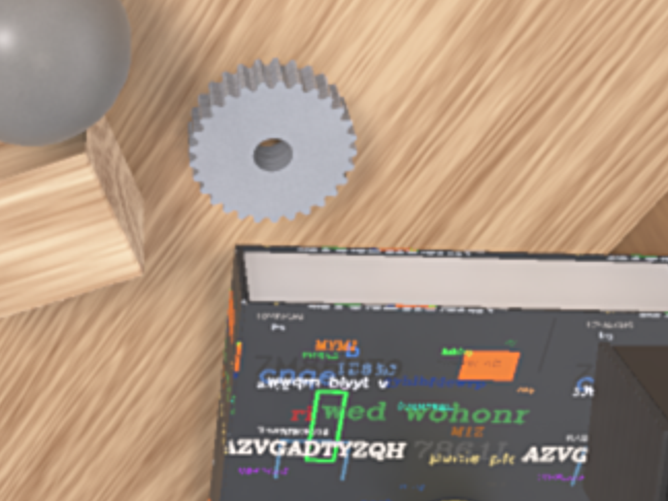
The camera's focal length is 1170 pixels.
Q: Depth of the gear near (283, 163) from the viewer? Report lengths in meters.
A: Around 0.295 meters
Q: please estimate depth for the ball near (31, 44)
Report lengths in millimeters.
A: Around 230 millimeters
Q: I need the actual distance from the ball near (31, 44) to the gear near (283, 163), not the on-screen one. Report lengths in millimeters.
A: Around 84 millimeters
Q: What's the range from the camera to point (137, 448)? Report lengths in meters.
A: Around 0.364 meters
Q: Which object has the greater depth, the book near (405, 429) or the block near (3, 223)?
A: The book
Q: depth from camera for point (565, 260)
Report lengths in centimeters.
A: Around 33.8 centimeters
